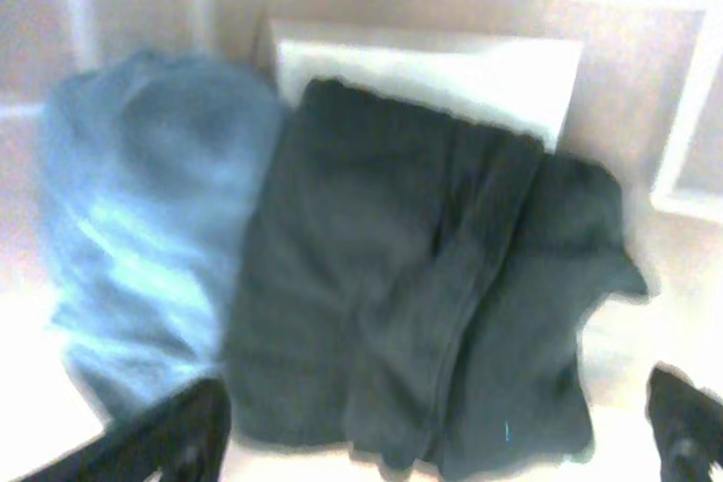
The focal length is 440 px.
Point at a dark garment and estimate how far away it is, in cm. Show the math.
Location: (437, 259)
Endpoints: (245, 246), (575, 340)
Size in pixels = √((575 - 245)² + (340 - 246)²) = 343 px
Physical size ≈ 13.6 cm
Distance = focal length · physical size / size in pixels = 440 · 13.6 / 343 = 17.4 cm
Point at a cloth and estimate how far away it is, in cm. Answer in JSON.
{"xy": [159, 131], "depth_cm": 16.6}
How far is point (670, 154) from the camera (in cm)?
16.7
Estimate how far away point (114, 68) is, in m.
0.183
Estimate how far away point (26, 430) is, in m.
0.356
